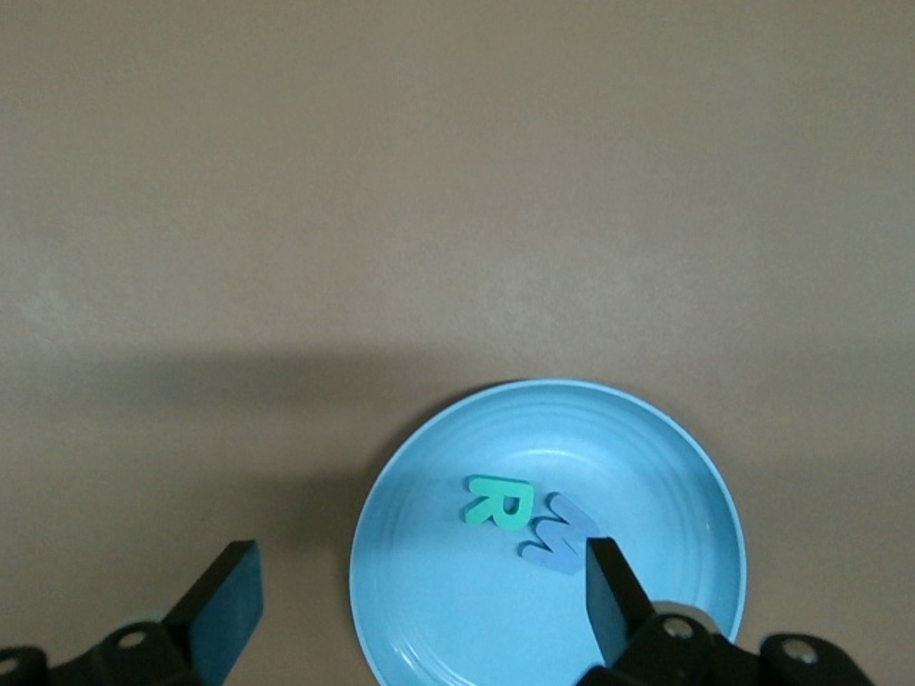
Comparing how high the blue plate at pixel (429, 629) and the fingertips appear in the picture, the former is lower.
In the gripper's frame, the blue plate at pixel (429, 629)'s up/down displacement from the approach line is 4 in down.
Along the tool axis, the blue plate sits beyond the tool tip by 4 in.
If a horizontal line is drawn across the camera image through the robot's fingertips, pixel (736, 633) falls below it.
